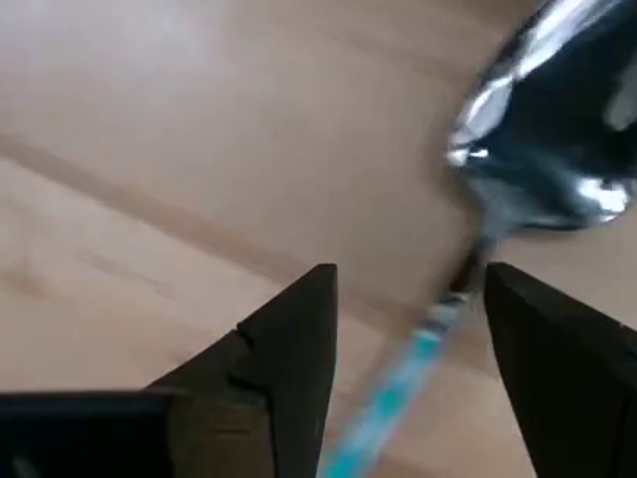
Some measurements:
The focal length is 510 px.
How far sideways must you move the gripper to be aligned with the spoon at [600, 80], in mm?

Laterally, the spoon at [600, 80] lies away from the gripper tips by 29 mm right.

